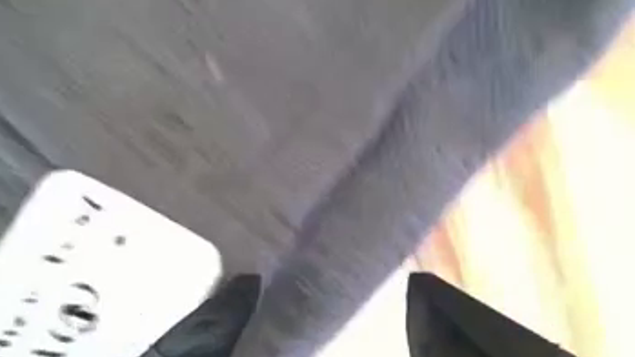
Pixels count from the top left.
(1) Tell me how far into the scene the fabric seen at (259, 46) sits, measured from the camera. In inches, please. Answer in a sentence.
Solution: In this image, the depth of the fabric seen at (259, 46) is roughly 6.1 inches.
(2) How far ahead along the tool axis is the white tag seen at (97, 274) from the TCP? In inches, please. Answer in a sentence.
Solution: The forward distance from the fingertips along the gripper's axis to the white tag seen at (97, 274) is 0.9 inches.
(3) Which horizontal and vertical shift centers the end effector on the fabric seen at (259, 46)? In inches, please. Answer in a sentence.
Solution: Centering the claw on the fabric seen at (259, 46) means moving it 0.7 inches left and 1.6 inches up.
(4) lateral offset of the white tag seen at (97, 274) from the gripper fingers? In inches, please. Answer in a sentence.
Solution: Laterally, the white tag seen at (97, 274) lies away from the gripper tips by 2.1 inches left.
